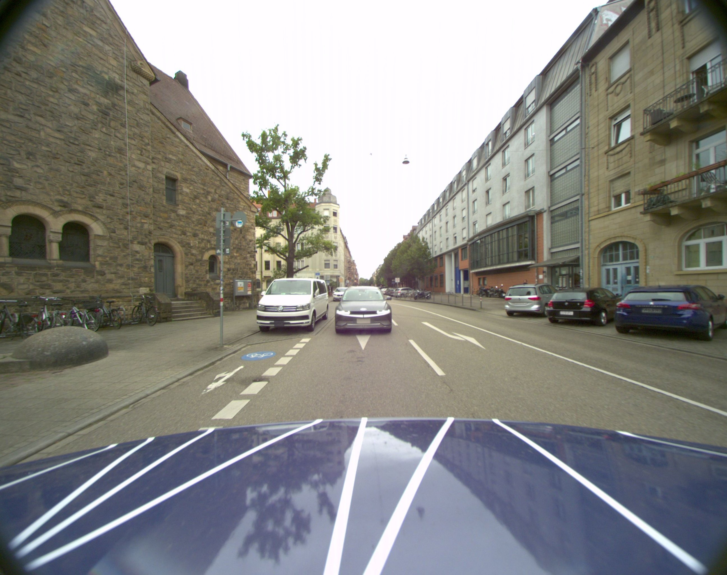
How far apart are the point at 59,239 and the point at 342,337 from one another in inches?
403

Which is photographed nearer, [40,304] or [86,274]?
[40,304]

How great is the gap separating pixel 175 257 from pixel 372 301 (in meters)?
10.5

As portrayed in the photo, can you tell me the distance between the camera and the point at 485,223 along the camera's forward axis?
30.1m

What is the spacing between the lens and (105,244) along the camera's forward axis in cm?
973

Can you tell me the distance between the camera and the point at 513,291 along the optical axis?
13523mm

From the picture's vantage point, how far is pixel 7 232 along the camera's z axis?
7.71m

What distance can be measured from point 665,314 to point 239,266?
18.8m

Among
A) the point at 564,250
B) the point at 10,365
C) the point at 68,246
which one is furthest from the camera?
the point at 564,250

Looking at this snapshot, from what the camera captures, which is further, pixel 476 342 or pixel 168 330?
pixel 168 330

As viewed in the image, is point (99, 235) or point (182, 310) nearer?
point (99, 235)

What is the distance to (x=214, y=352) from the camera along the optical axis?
6646 mm

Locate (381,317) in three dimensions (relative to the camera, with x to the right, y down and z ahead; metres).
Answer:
(0.56, 0.88, 8.37)

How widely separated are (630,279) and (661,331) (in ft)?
32.8

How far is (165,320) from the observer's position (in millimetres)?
10394

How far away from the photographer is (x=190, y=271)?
13.6m

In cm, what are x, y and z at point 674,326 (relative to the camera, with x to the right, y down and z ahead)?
(815, 95, 673)

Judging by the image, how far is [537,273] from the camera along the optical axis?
21015 mm

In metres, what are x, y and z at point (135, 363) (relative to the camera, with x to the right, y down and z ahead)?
(-5.12, 1.63, 5.68)

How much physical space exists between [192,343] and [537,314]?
14.0 metres

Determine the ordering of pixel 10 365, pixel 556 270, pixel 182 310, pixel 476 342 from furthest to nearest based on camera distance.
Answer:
pixel 556 270, pixel 182 310, pixel 476 342, pixel 10 365

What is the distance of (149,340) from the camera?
7.82 m

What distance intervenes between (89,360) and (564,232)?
2505cm
